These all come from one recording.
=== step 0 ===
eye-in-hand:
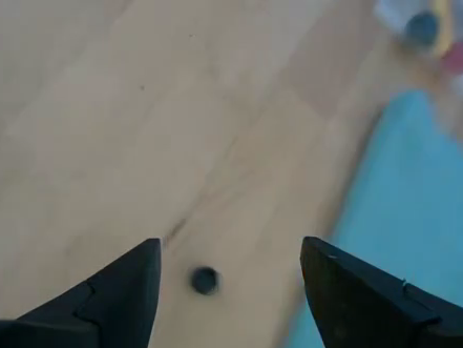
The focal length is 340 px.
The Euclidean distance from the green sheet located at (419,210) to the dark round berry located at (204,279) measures 17.8 centimeters.
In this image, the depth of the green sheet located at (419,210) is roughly 25.5 centimeters.
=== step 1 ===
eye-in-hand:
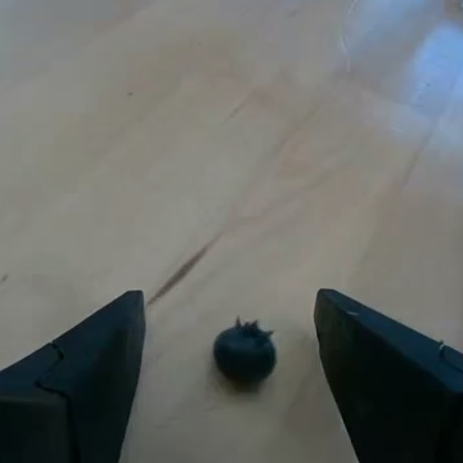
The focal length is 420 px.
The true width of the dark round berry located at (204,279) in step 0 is 1.7 centimeters.
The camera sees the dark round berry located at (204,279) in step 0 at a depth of 19.9 centimeters.
